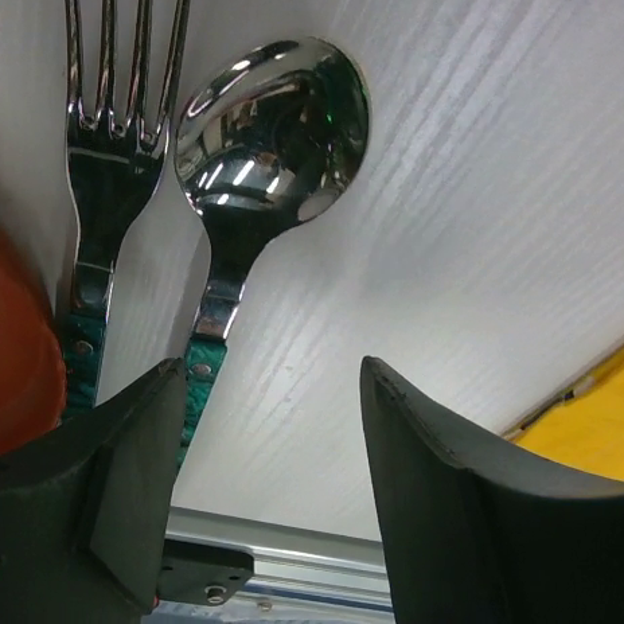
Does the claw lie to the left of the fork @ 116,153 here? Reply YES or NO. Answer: NO
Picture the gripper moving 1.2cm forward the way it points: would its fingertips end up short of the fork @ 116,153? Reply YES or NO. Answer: YES
